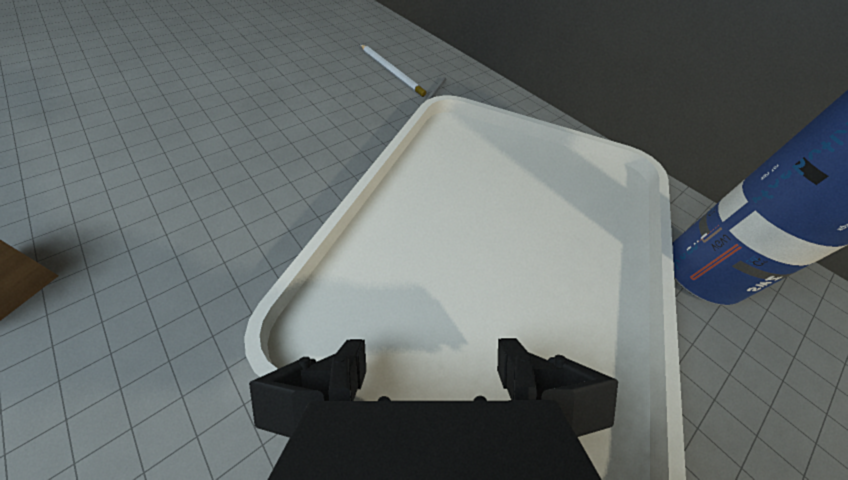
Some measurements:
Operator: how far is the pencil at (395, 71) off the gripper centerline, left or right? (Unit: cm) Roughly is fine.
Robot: 4 centimeters left
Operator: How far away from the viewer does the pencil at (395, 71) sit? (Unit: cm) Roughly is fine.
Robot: around 37 centimeters
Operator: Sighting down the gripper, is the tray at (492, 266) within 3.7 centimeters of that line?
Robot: no
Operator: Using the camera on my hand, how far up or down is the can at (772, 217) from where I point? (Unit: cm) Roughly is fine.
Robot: 7 centimeters up
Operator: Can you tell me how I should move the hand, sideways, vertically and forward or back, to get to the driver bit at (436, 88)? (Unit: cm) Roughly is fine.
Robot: 1 centimeter right / 18 centimeters up / 23 centimeters forward
